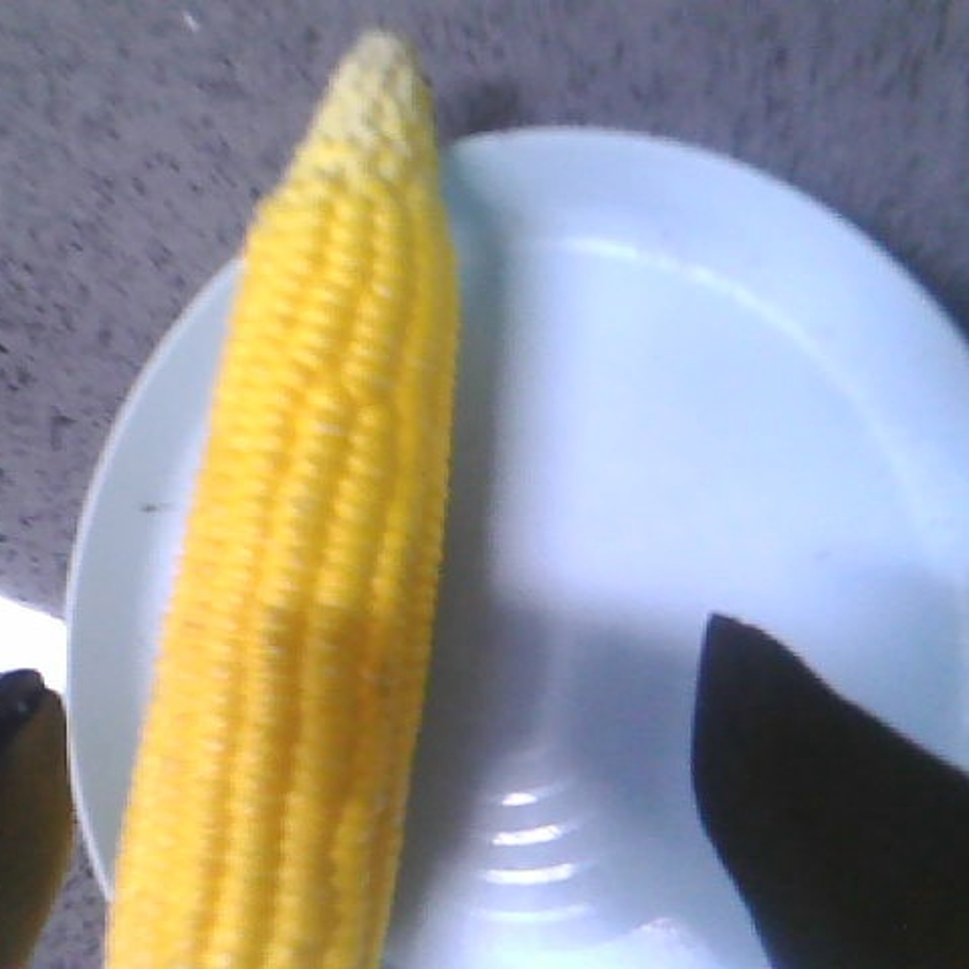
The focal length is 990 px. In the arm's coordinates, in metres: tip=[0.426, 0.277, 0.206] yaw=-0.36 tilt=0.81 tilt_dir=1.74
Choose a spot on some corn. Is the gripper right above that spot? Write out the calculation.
Corn: pixel (281, 727)
Spot straight below the gripper: (593, 749)
Gap right in the picture ≈ -0.038 m
Gap up in the picture ≈ 0.004 m
Picture right, in the arm's axes = (cos(yaw), sin(yaw)) = (cos(-0.36), sin(-0.36)) = (0.936, -0.352)
Picture up, in the arm's axes = (-sin(yaw), cos(yaw)) = (0.352, 0.936)
Move = gap right × picture right + gap up × picture up = -0.038 × (0.936, -0.352) + 0.004 × (0.352, 0.936) = (-0.034, 0.017) m
New position = tip + move = (0.426, 0.277) + (-0.034, 0.017) = (0.392, 0.294) m
Distance to move = √((-0.034)² + 0.017²) = 0.038 m
Lined up (within 0.02 m)? 0.038 ≥ 0.02, so no
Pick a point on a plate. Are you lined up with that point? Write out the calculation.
Plate: pixel (721, 412)
Spot straight below the gripper: (593, 749)
Gap right in the picture ≈ 0.031 m
Gap up in the picture ≈ 0.057 m
Picture right, in the arm's axes = (cos(yaw), sin(yaw)) = (cos(-0.36), sin(-0.36)) = (0.936, -0.352)
Picture up, in the arm's axes = (-sin(yaw), cos(yaw)) = (0.352, 0.936)
Move = gap right × picture right + gap up × picture up = 0.031 × (0.936, -0.352) + 0.057 × (0.352, 0.936) = (0.049, 0.042) m
New position = tip + move = (0.426, 0.277) + (0.049, 0.042) = (0.475, 0.319) m
Distance to move = √(0.049² + 0.042²) = 0.065 m
Lined up (within 0.02 m)? 0.065 ≥ 0.02, so no
